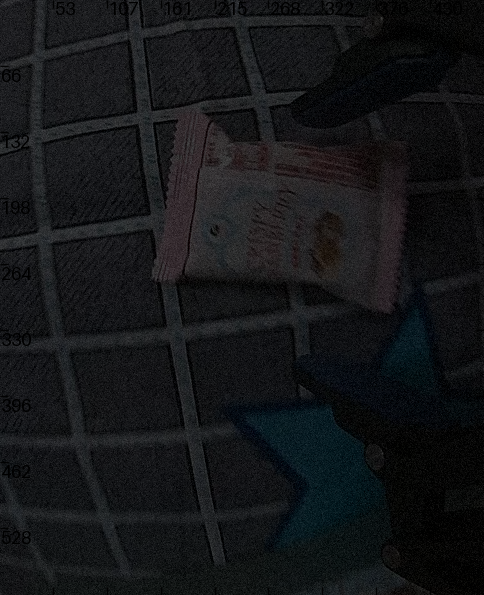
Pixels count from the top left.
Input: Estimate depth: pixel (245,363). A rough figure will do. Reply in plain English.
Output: Pixel (245,363) is at a depth of 13cm.
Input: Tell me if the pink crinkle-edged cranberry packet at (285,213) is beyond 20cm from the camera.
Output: no
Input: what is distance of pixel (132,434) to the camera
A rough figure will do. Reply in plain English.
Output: The z-distance from the camera to pixel (132,434) is 13cm.
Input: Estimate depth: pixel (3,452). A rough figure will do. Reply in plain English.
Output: From where the picture was taken, pixel (3,452) is about 13cm away.
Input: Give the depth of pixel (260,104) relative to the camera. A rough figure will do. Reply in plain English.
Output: The picture puts pixel (260,104) at a depth of 12cm.
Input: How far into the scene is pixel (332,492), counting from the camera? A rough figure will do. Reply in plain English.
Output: Pixel (332,492) sits 14cm from the camera.
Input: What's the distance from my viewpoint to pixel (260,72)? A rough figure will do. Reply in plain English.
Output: The distance between the lens and pixel (260,72) is 12cm.
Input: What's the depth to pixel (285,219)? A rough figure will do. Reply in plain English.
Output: Pixel (285,219) sits 11cm from the camera.
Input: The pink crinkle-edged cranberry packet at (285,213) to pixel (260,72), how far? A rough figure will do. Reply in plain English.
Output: The segment joining the pink crinkle-edged cranberry packet at (285,213) and pixel (260,72) has a length of 6cm.
